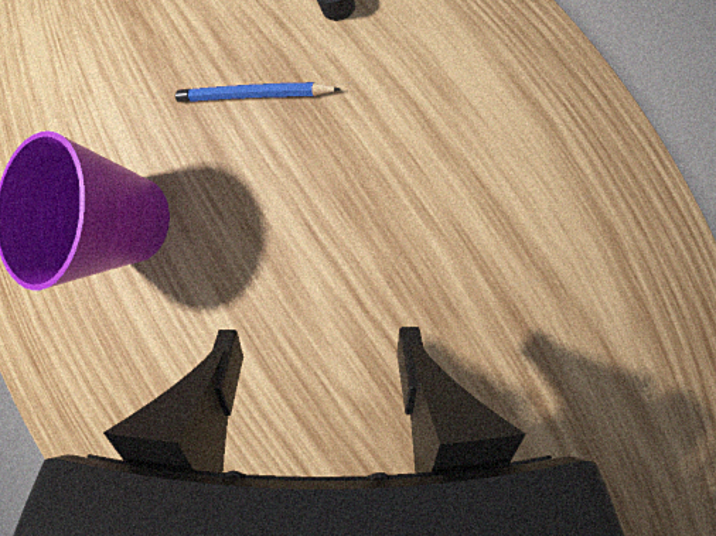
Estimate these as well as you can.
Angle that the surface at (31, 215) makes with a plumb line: 8°
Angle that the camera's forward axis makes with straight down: 9°
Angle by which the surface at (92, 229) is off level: 82°
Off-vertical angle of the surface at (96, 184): 8°
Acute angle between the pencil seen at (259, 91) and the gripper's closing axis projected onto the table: 6°
